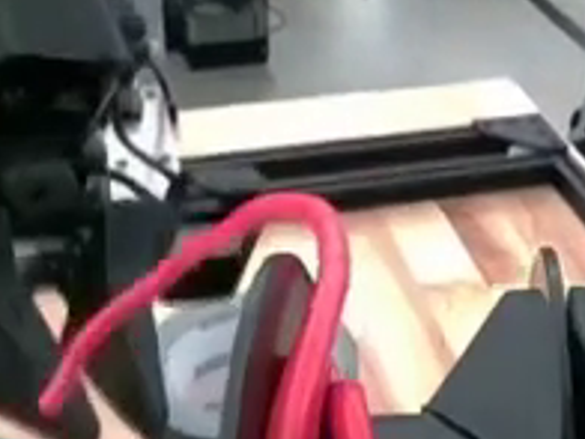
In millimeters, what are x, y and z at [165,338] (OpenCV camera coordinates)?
(-59, 58, 496)

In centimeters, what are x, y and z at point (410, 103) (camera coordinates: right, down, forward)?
(10.7, -10.4, 85.4)

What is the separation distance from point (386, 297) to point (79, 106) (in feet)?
1.117

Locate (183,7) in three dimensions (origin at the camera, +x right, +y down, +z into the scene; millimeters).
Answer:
(-295, -602, 2794)

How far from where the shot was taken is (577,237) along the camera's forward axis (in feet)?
2.232

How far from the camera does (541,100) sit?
104.05 inches

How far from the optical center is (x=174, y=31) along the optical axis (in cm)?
283.3

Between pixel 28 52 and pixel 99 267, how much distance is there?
74mm

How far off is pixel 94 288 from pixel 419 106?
55.4 cm

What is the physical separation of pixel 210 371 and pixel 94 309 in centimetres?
17.4

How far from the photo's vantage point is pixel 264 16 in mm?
2843

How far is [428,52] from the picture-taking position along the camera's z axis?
115.25 inches

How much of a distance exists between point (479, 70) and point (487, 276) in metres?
2.266

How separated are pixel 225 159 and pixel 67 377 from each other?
0.486 metres

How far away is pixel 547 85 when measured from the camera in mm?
2715

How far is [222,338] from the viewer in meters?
0.510

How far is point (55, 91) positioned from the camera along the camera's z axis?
322 mm

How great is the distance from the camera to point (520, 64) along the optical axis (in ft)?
9.372
